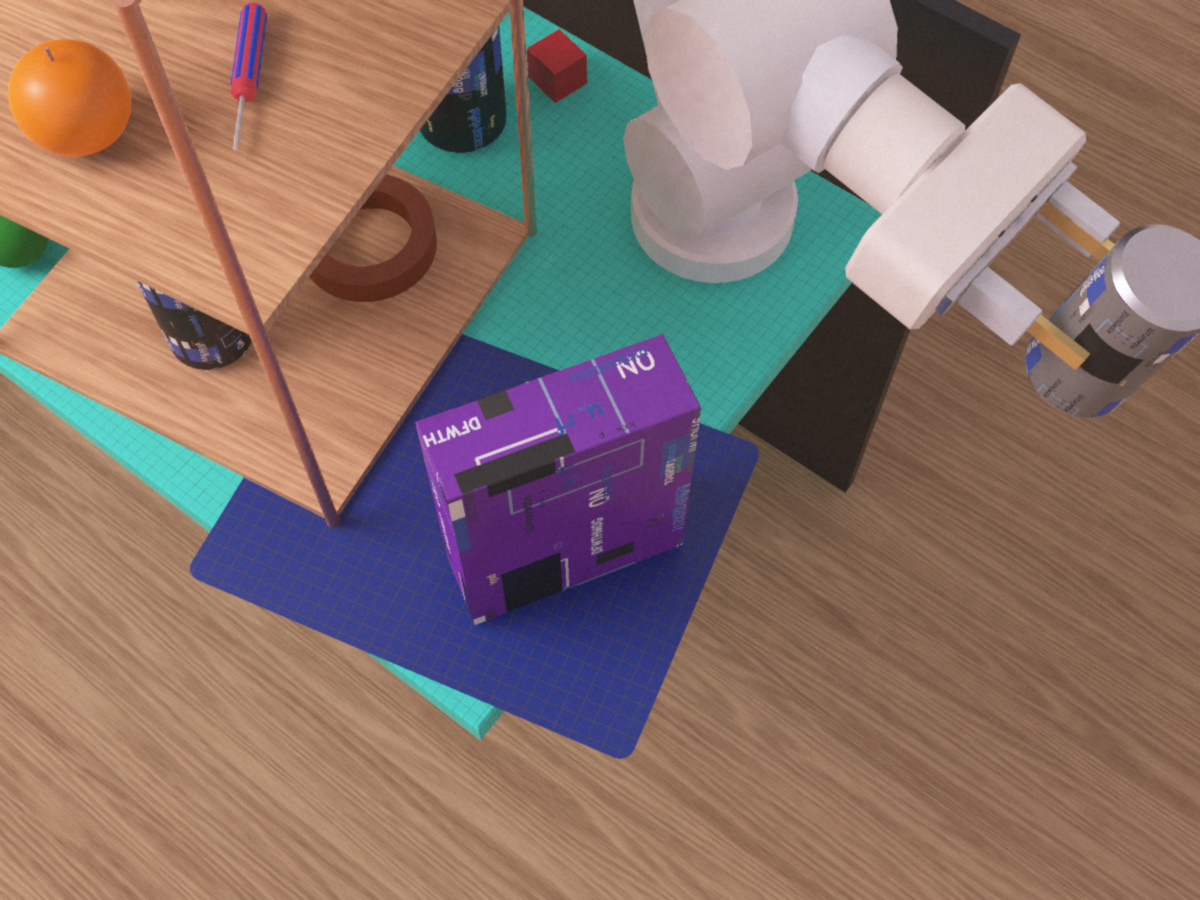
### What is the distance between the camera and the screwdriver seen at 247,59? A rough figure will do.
~35 in

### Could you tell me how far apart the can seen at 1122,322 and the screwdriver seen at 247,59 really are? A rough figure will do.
~22 in

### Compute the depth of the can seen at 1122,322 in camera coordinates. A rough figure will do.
~30 in

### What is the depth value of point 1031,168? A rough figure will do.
~32 in

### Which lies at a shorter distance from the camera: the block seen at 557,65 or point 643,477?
point 643,477

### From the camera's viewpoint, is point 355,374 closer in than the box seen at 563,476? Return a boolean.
false

